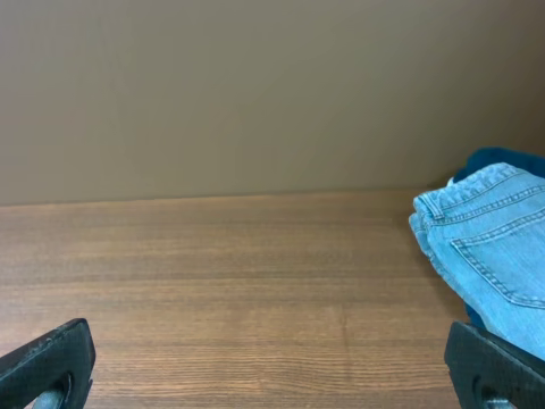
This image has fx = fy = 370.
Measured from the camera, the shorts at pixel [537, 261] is 36.4 centimetres away.
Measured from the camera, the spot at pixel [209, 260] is 46.1 centimetres away.
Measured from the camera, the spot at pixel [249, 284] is 41.5 centimetres away.
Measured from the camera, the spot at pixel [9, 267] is 46.9 centimetres away.
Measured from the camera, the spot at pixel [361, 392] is 28.7 centimetres away.
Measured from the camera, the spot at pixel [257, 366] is 31.5 centimetres away.
